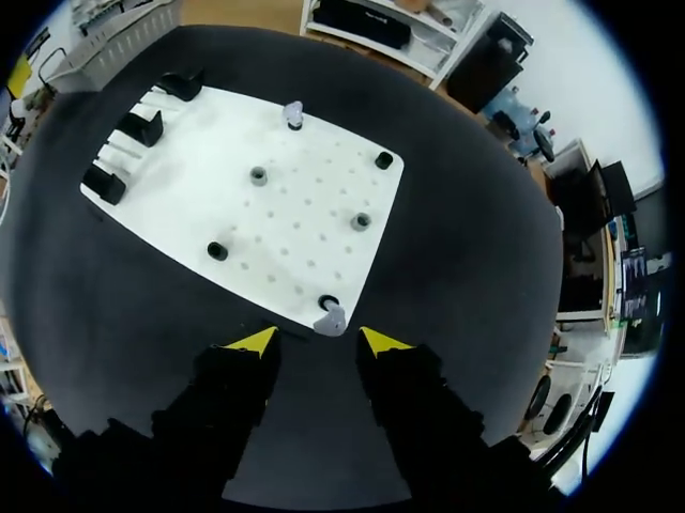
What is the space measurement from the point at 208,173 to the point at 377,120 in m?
0.165

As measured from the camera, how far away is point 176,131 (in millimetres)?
150

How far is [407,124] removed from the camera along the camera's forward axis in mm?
204

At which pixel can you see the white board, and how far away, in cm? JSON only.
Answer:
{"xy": [278, 224], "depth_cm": 15.3}

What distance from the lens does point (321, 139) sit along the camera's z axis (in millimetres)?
173

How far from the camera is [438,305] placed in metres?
0.172

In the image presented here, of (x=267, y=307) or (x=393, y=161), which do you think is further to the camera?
(x=393, y=161)

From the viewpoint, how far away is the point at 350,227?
16.3 centimetres

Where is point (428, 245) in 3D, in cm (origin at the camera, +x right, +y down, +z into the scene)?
(8.6, -0.4, 18.0)

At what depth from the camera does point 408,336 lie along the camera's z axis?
16.3 centimetres

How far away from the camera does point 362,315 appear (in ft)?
0.521

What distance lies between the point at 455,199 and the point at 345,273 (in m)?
0.139

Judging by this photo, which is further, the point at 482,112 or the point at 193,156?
the point at 482,112

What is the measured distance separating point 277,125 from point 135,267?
16.7 centimetres

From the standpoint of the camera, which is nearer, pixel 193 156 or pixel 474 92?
pixel 193 156

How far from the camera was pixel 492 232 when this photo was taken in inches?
7.92

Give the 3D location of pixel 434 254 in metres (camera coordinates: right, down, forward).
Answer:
(0.091, 0.005, 0.180)

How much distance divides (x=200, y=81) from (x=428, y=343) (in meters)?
0.315
